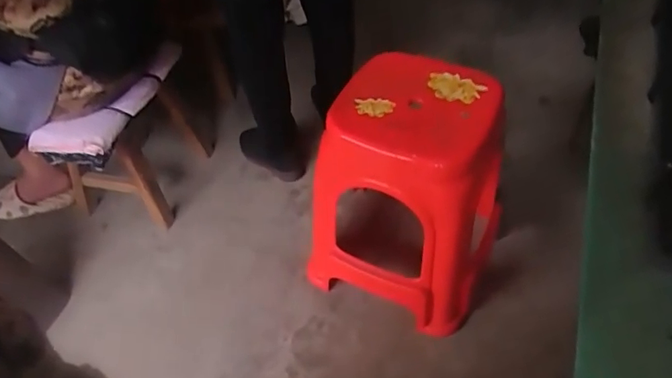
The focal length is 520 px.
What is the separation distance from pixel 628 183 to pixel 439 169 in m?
0.29

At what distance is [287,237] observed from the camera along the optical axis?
1.33 metres

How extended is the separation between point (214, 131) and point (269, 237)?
39.8 cm

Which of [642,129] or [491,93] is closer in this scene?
[642,129]

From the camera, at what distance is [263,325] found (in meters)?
1.19

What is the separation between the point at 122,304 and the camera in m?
1.31

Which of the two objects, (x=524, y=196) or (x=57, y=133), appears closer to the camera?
(x=57, y=133)

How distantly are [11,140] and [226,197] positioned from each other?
0.54 metres

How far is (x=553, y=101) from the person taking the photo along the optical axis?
149.8 centimetres

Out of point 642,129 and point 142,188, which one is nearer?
point 642,129

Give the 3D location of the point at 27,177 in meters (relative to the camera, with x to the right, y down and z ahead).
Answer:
(-0.869, -0.031, 1.462)

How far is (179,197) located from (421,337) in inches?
30.34

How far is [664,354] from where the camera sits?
487 mm

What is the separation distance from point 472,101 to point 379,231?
47.3 cm

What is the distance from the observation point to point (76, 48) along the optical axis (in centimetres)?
101.5

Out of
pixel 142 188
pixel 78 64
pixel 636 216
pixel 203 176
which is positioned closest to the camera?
pixel 636 216

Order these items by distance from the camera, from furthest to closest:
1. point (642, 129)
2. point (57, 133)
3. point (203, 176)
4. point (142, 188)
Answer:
point (203, 176), point (142, 188), point (57, 133), point (642, 129)

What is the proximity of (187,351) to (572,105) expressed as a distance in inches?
48.30

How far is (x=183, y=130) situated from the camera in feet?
4.97

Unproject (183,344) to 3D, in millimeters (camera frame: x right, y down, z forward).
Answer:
(-355, 360, 1205)

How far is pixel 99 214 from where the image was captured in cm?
144.0

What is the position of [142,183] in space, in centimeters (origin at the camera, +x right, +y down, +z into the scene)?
(-49.6, -1.3, 133.3)

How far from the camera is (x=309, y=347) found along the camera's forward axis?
112.2 centimetres
